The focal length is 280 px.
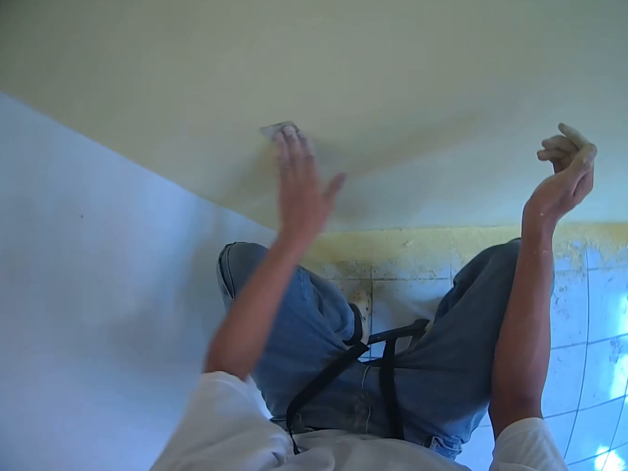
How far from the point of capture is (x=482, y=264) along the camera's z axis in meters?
0.403

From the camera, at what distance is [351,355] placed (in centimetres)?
45.6

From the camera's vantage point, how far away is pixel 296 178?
46.9cm

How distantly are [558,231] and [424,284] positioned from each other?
0.593m

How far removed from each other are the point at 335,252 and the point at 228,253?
2.039 feet

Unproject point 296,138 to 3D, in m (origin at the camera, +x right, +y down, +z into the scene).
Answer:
(-0.031, -0.158, 0.447)

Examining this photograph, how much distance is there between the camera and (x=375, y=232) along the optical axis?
1081mm

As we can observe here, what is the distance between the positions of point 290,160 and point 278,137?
0.148 feet

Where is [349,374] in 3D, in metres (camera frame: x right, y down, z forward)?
(0.054, 0.235, 0.434)

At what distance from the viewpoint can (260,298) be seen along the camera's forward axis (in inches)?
16.56

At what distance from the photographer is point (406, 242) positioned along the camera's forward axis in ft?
3.354

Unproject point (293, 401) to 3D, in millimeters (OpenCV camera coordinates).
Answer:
(-43, 290, 435)

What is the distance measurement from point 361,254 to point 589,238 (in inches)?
37.78

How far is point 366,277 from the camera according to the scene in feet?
3.454

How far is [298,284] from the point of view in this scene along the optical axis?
568 mm

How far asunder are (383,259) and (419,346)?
0.619 meters

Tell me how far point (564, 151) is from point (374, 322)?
0.909 meters

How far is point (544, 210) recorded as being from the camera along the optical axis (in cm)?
24.8
